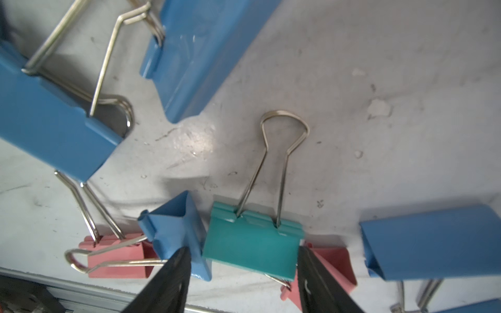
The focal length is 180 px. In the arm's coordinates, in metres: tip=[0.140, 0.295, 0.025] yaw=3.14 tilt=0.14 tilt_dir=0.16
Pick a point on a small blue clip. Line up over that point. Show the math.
Small blue clip: pixel (179, 230)
Going straight down, the gripper lands at: (245, 256)
Error right in the image ≈ -0.031 m
Error up in the image ≈ 0.022 m
Image right, in the arm's axes = (cos(yaw), sin(yaw)) = (cos(3.14), sin(3.14)) = (-1.000, 0.002)
Image up, in the arm's axes = (-sin(yaw), cos(yaw)) = (-0.002, -1.000)
Move = error right · image right + error up · image up = -0.031 · (-1.000, 0.002) + 0.022 · (-0.002, -1.000) = (0.031, -0.022) m
Goal = tip + move = (0.140, 0.295) + (0.031, -0.022) = (0.171, 0.273) m
Distance to move = √(0.031² + (-0.022)²) = 0.038 m
Lined up already (within 0.02 m)? 0.038 ≥ 0.02, so no
